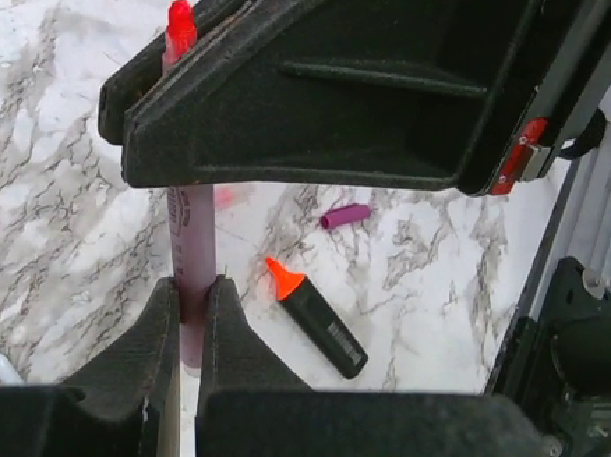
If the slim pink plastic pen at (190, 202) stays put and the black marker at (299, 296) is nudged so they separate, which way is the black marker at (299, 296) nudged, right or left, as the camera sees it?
Right
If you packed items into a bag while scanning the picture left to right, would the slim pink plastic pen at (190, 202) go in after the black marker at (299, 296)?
No
